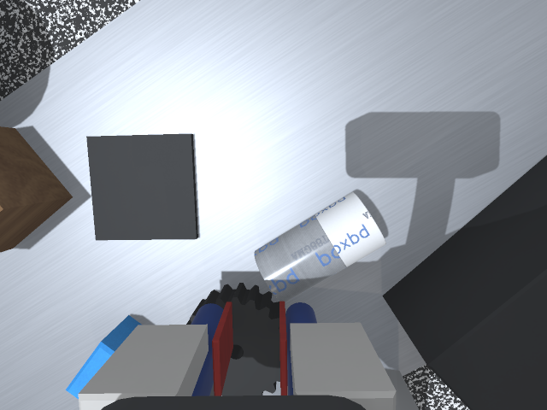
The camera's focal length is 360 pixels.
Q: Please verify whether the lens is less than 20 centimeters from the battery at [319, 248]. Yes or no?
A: yes
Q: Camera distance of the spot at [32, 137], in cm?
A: 16.8 centimeters
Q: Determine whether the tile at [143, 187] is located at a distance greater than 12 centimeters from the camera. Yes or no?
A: yes
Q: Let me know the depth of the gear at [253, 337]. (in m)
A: 0.155 meters
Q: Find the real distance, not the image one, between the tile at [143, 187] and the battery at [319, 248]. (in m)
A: 0.086 meters
